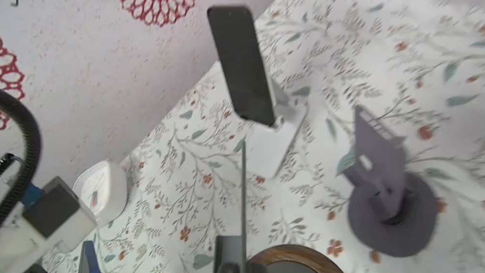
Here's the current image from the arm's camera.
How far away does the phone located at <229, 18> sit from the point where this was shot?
I'd estimate 14.5 inches.
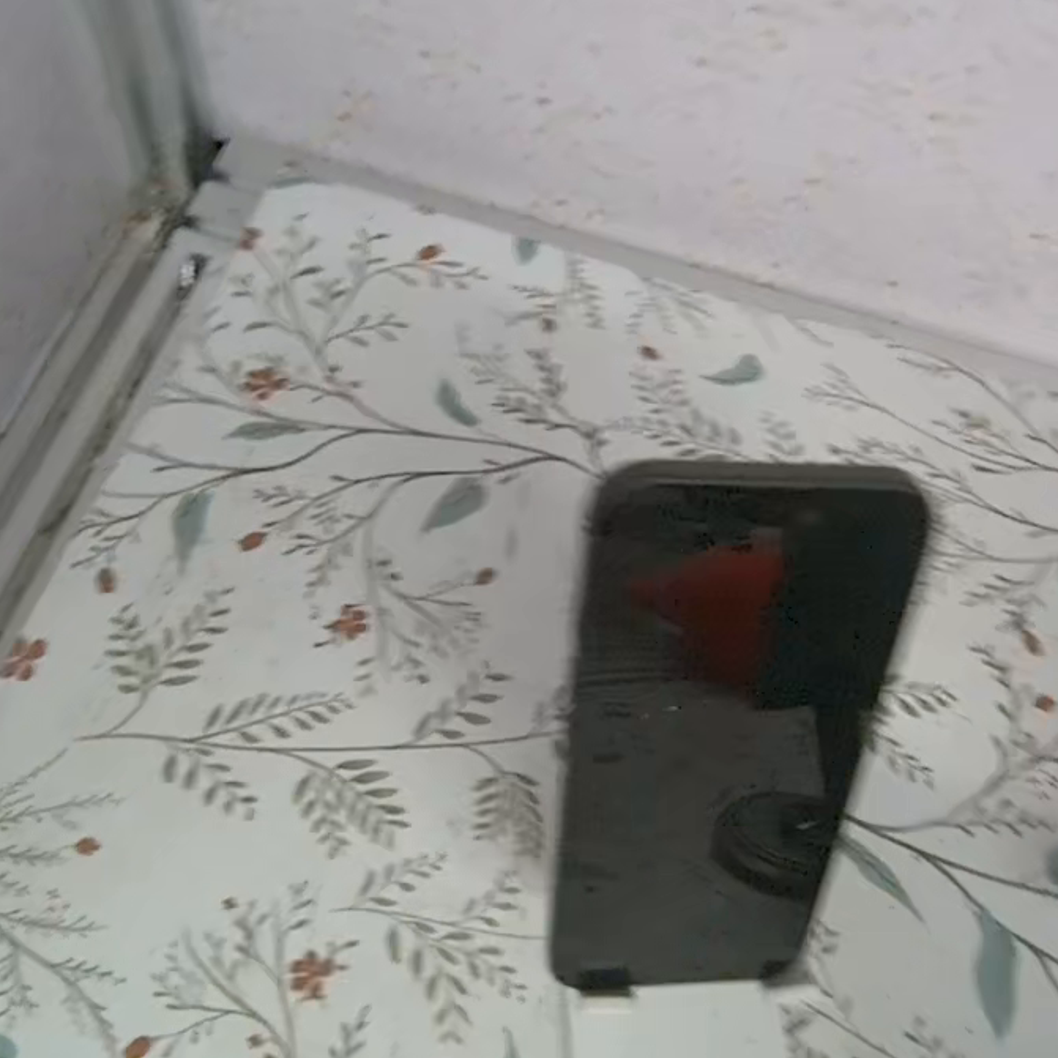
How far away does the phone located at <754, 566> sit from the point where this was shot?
I'd estimate 8.3 inches.
